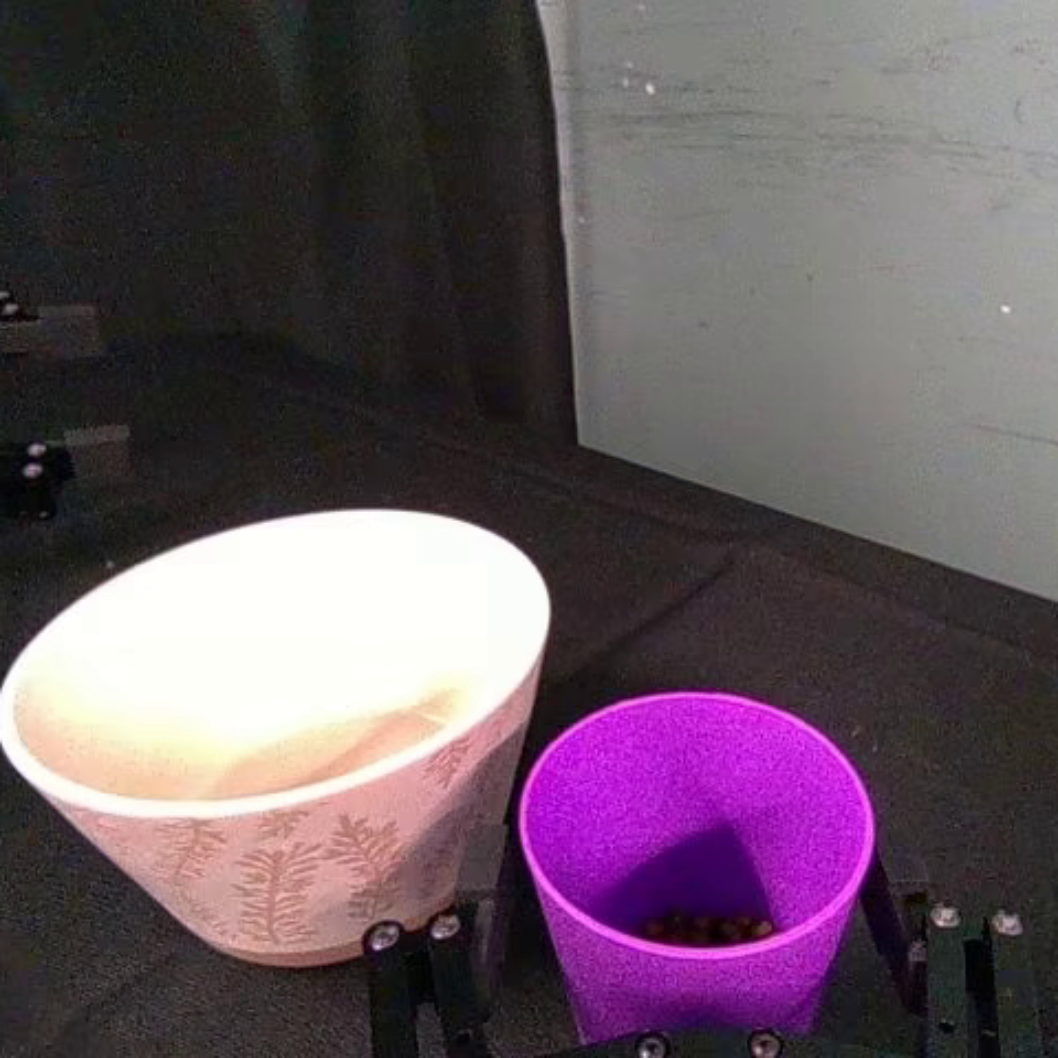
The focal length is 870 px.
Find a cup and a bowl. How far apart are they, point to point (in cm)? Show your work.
Cup: pixel (695, 851), depth: about 16.9 cm
Bowl: pixel (276, 882), depth: about 18.6 cm
Difference in the image plane: about 9.0 cm
Depth difference = 18.6 - 16.9 = 1.7 cm
Straight-line distance = sqrt(difference in the image plane^2 + depth difference^2) = sqrt(9.0^2 + 1.7^2) = 9.2 cm
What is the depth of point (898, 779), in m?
0.28
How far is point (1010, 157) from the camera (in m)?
0.57
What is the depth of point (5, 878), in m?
0.25
